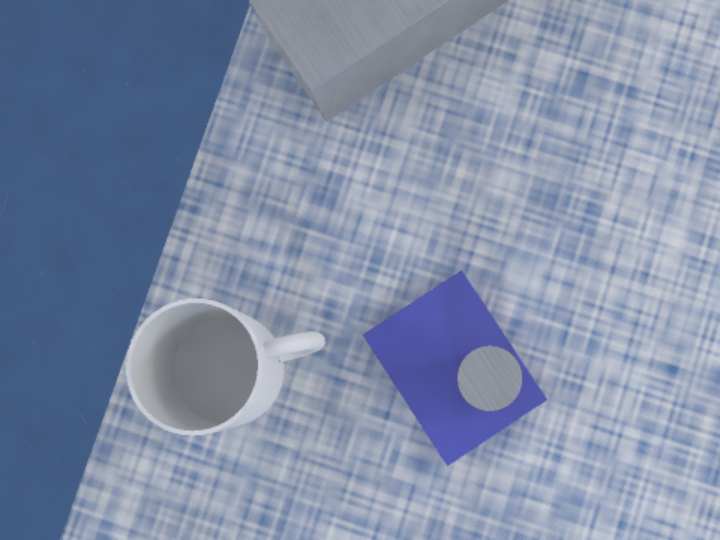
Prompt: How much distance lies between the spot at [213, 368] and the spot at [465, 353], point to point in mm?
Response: 151 mm

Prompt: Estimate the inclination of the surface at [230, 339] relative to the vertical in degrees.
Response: 90°

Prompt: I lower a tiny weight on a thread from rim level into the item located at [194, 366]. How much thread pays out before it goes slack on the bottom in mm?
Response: 82 mm

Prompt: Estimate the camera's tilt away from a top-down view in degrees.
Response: 8°

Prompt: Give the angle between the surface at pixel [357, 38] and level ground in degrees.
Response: 0°

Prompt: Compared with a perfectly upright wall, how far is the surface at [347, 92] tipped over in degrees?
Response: 0°

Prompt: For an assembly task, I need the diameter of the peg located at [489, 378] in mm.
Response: 35 mm

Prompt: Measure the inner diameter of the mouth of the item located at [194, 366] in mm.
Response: 67 mm

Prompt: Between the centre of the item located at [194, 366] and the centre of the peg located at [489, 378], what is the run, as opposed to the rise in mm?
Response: 156 mm

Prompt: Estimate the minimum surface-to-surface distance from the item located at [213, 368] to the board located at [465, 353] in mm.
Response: 28 mm

